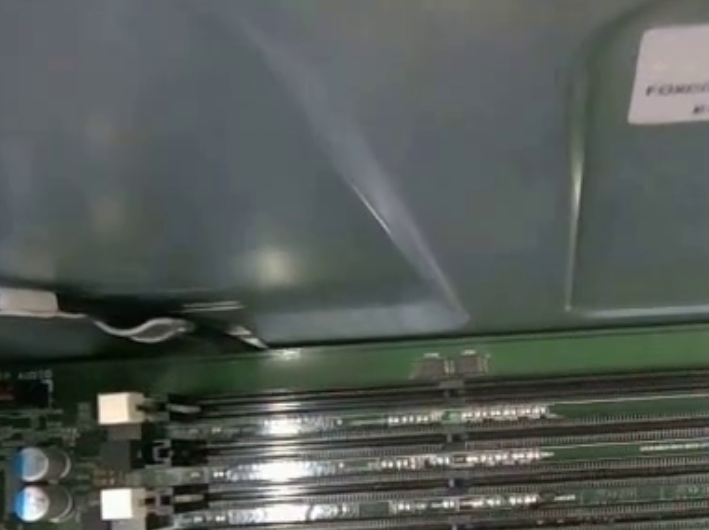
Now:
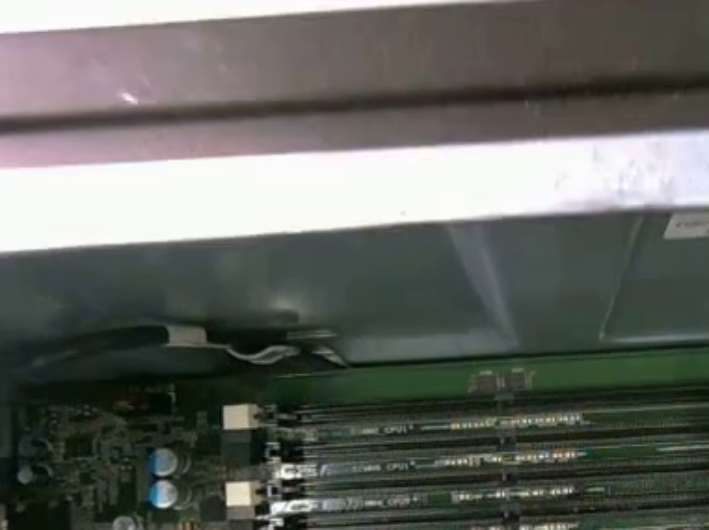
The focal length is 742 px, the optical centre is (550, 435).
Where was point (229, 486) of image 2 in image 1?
[105, 494]
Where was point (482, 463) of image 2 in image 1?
[426, 466]
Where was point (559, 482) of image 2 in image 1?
[520, 489]
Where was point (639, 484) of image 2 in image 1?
[618, 491]
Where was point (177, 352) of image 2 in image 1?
[29, 326]
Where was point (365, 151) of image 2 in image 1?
out of view
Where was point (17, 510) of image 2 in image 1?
out of view
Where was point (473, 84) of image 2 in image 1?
out of view
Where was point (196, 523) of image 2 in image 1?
out of view
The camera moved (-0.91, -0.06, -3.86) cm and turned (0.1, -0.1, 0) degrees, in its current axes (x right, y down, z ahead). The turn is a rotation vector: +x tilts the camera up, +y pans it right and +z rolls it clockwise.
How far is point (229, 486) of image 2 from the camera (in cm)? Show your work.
Match in image 1: (105, 494)
Lens distortion: small
Without the rotation = (105, 494) rotated by (-0.1, 0.1, 0) degrees = (107, 495)
Shift in x = 107 − 229 = -122 px
Pixels from centre = 107 − 550 = -443 px
Depth = (focal length × move right − pixels from centre × move ahead) ÷ shift = (742 × (-0.91) − (-443) × (-3.86)) ÷ (-122) = (-675.22 − 1709.98) ÷ (-122) = -2385.2 ÷ (-122) = 19.6 cm
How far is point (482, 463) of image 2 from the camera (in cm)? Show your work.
Match in image 1: (426, 466)
Lens distortion: small
Without the rotation = (426, 466) rotated by (-0.1, 0.1, 0) degrees = (427, 467)
Shift in x = 427 − 482 = -55 px
Pixels from centre = 427 − 550 = -123 px
Depth = (focal length × move right − pixels from centre × move ahead) ÷ shift = (742 × (-0.91) − (-123) × (-3.86)) ÷ (-55) = (-675.22 − 474.78) ÷ (-55) = -1150 ÷ (-55) = 20.9 cm
